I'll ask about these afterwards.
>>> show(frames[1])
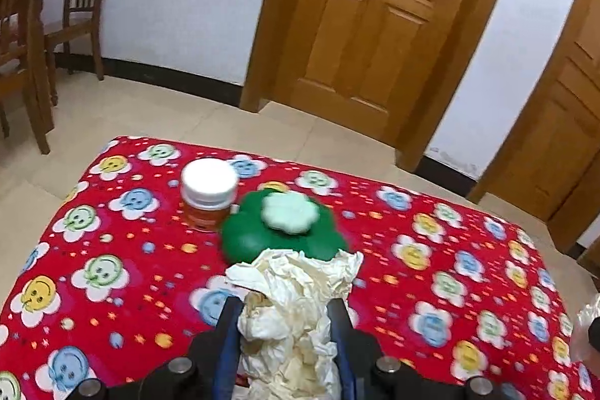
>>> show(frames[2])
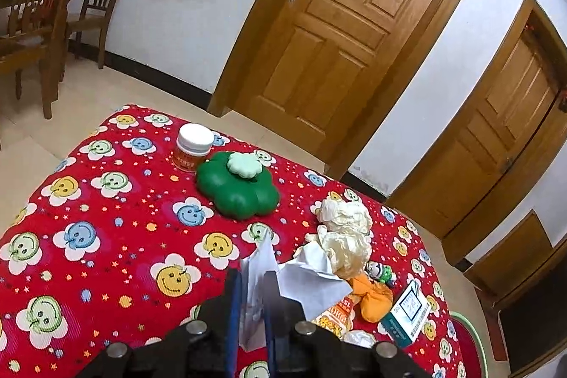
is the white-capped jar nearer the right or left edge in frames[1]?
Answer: Left
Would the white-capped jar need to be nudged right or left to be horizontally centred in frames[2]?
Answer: Right
